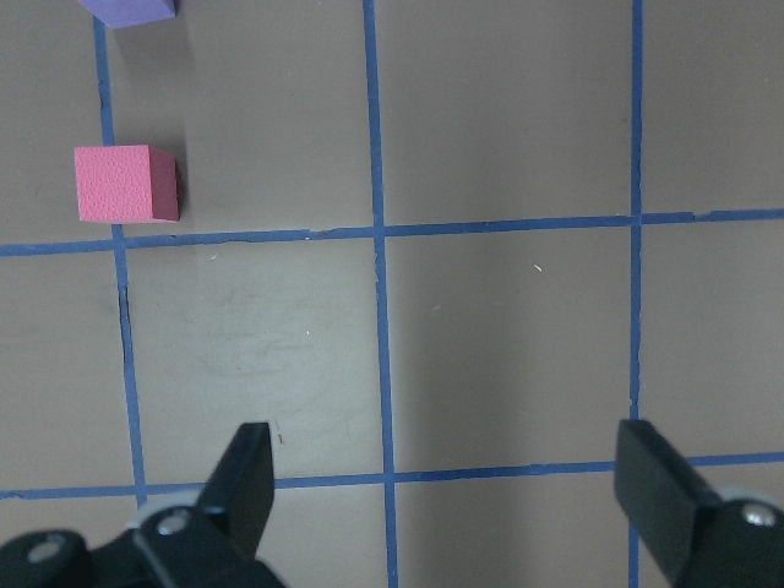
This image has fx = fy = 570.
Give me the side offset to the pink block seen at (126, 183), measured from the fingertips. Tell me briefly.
Maybe 24.1 centimetres to the left.

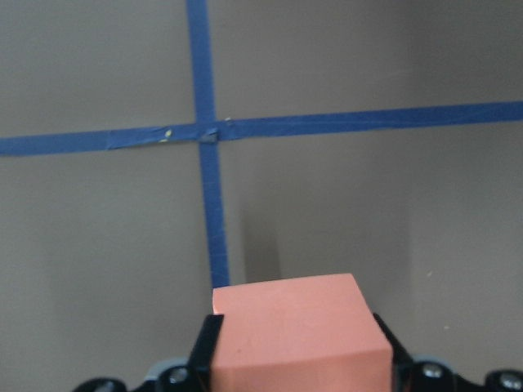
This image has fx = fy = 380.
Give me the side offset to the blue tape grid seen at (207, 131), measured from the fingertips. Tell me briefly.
Maybe 4.0 centimetres to the left.

